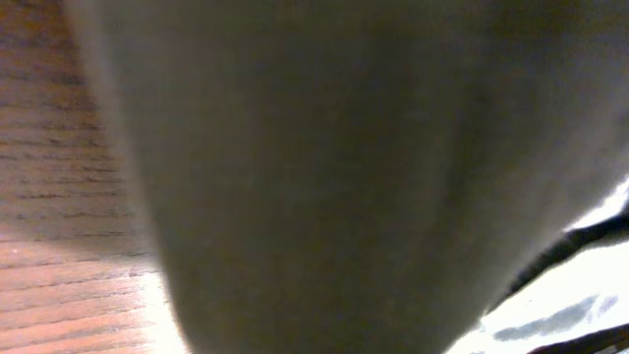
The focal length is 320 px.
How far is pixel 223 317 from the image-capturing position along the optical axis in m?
0.088

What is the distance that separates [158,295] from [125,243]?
0.071 feet

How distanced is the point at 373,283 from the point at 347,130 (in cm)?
5.3

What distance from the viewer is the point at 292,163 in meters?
0.064

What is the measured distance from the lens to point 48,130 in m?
0.050

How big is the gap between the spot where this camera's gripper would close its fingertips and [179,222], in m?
0.047

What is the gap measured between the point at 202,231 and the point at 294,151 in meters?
0.026

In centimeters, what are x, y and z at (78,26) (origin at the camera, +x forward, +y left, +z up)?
(4.4, 3.3, 2.1)

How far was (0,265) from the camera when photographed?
0.206 ft

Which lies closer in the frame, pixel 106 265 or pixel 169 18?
pixel 169 18

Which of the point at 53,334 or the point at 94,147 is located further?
the point at 53,334

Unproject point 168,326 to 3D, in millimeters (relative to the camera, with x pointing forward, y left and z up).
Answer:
(93, 44, -44)

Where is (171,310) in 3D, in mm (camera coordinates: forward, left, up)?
(88, 40, -37)

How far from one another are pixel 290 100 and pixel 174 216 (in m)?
0.033

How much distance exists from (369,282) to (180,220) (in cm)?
5.6

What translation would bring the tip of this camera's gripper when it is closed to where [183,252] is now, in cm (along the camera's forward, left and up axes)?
(-2.5, 2.8, 1.7)

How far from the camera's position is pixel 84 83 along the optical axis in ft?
0.157

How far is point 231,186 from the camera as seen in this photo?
0.063 m

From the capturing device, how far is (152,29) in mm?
44

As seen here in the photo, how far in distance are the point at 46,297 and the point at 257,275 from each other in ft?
0.155

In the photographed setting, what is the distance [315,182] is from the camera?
69 millimetres

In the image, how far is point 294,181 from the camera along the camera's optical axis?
2.63 inches
